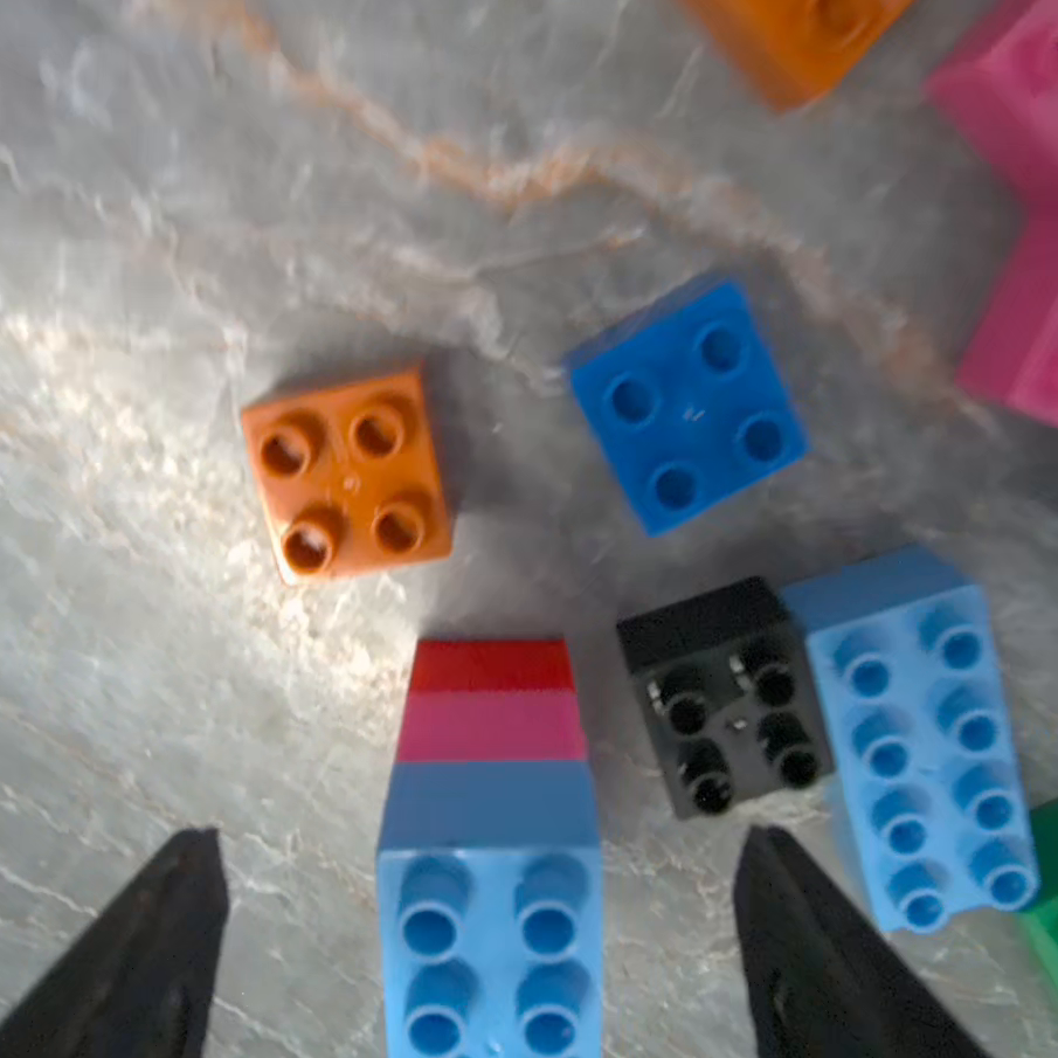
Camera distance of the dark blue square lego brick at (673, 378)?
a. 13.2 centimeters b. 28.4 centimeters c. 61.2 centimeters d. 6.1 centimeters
a
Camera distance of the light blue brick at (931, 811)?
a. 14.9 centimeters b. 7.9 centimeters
a
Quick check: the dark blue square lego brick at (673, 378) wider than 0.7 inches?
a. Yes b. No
a
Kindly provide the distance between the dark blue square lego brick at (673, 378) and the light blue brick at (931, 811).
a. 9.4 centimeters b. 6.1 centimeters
a
